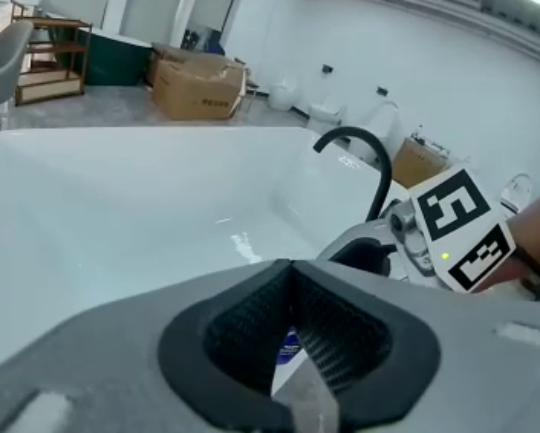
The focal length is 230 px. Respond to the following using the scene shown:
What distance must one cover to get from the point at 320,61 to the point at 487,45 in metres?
2.791

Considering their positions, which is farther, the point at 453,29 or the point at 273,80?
the point at 273,80

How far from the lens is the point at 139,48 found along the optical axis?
1979mm

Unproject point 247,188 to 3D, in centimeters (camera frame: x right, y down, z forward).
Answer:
(-11.7, -13.6, 116.7)

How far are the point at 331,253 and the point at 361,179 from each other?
1027 millimetres

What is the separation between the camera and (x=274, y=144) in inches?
45.16

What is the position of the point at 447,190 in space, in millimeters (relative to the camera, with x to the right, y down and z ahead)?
(155, -14, 173)

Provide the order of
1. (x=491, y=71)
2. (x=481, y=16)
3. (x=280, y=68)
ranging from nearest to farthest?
(x=481, y=16), (x=491, y=71), (x=280, y=68)

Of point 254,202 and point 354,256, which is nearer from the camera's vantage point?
point 354,256

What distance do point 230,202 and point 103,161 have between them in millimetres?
612

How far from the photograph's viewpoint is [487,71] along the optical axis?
77.74 inches

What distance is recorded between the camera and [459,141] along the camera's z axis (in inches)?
102.53

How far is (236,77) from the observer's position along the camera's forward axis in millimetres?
2202

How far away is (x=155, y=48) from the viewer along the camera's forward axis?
213.1 cm

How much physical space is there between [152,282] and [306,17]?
4.826 meters

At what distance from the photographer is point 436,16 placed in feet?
6.581

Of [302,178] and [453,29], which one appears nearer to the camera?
[302,178]

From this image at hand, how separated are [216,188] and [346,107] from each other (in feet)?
11.242

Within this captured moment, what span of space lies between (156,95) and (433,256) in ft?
8.797

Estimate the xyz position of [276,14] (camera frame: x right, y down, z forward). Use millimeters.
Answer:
(69, -3516, 3062)

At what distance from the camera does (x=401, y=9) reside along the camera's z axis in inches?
90.85

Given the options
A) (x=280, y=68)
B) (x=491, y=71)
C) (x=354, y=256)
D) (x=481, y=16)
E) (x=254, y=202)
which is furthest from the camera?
(x=280, y=68)

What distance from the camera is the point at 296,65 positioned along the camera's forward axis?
384.2 centimetres
